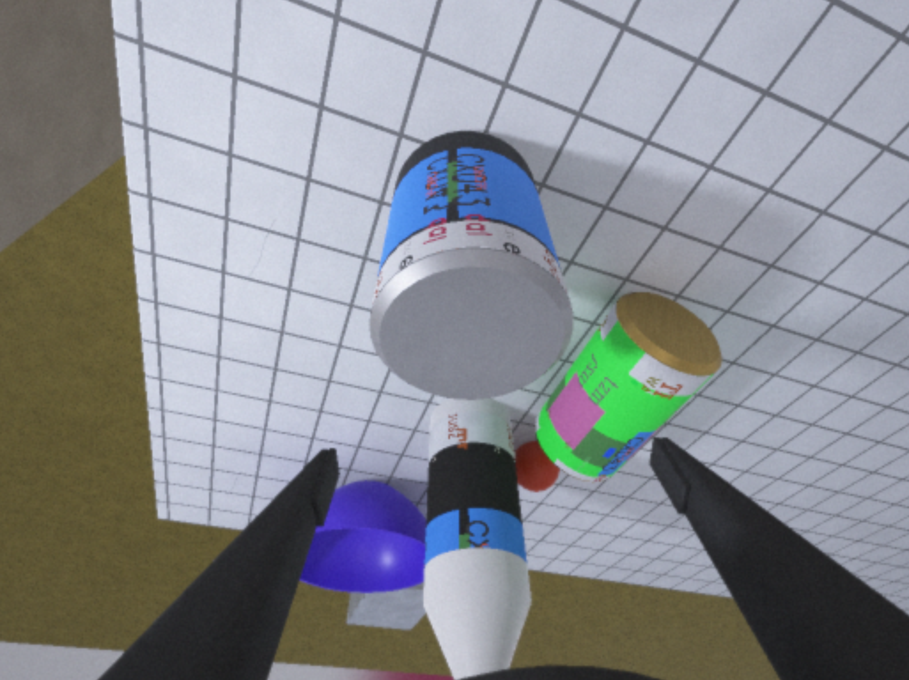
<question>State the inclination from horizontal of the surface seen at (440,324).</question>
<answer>Around 0°.</answer>
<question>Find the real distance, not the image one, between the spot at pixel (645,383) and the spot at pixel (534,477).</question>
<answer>Around 151 millimeters.</answer>
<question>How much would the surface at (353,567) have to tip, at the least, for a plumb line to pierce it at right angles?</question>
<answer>Around 68°.</answer>
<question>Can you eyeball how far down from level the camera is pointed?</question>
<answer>Around 46°.</answer>
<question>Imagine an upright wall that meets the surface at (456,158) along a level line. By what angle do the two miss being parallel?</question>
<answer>Around 0°.</answer>
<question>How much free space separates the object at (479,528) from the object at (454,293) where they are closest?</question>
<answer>Around 128 millimeters.</answer>
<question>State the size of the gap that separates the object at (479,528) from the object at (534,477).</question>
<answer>Around 12 millimeters.</answer>
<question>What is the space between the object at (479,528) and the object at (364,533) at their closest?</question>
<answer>Around 50 millimeters.</answer>
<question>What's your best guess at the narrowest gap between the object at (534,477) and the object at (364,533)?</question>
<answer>Around 87 millimeters.</answer>
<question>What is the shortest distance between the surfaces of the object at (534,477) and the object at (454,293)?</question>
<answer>Around 184 millimeters.</answer>
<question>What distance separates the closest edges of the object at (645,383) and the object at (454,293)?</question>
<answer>Around 67 millimeters.</answer>
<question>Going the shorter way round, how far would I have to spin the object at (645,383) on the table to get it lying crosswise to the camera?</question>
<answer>Around 72°.</answer>
